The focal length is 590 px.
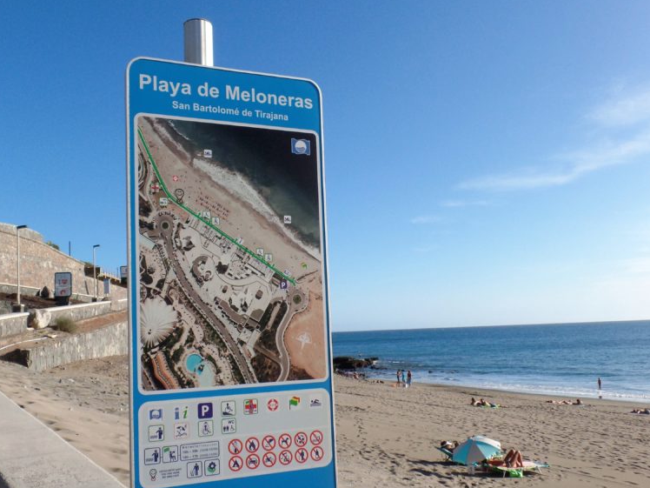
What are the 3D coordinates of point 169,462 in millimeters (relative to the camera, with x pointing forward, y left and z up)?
(1613, 439, -613)

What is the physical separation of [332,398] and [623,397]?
125 ft

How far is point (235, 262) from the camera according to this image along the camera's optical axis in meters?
1.80

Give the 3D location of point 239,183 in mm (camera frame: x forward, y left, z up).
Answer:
(1830, 266, 185)

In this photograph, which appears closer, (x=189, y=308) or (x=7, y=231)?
(x=189, y=308)

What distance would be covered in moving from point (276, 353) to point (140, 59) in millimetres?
973

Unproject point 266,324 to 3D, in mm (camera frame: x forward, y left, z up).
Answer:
(1823, 183, -249)

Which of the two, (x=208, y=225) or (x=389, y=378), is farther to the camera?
(x=389, y=378)

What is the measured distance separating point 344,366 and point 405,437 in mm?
52979

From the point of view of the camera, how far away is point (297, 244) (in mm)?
1891

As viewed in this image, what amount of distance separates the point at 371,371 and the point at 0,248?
37.9 metres

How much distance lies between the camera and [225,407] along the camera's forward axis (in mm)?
1716

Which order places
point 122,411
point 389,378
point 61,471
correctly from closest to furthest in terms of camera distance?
point 61,471 → point 122,411 → point 389,378

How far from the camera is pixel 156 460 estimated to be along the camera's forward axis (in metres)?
1.60

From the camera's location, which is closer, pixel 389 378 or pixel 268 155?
pixel 268 155

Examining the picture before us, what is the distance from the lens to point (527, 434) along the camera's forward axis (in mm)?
17993

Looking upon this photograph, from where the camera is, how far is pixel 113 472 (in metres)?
5.04

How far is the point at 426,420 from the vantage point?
19741 millimetres

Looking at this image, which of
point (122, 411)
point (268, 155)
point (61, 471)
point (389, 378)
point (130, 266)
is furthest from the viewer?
point (389, 378)

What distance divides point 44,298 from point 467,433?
2708cm

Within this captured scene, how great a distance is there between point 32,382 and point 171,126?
34.5 ft

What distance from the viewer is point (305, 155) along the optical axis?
196 centimetres

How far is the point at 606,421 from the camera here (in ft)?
74.3
